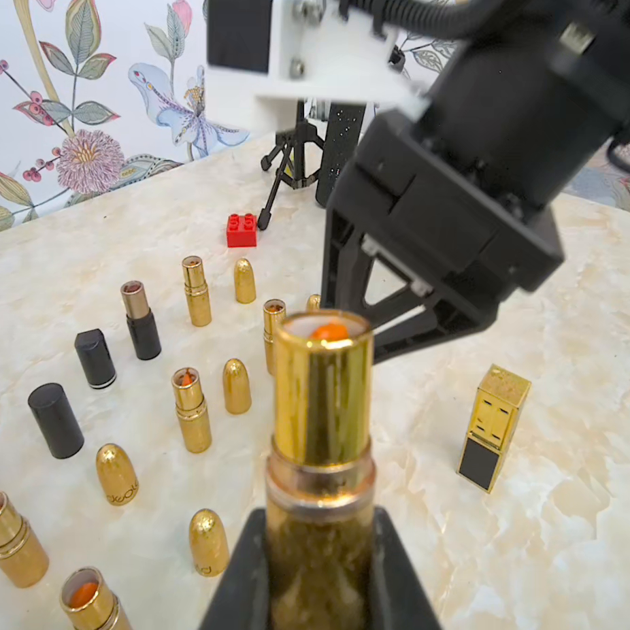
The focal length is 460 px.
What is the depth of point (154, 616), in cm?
23.4
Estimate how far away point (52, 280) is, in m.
0.46
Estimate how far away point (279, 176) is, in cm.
54.4
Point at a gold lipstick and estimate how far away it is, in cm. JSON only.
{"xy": [320, 461], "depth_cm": 7.2}
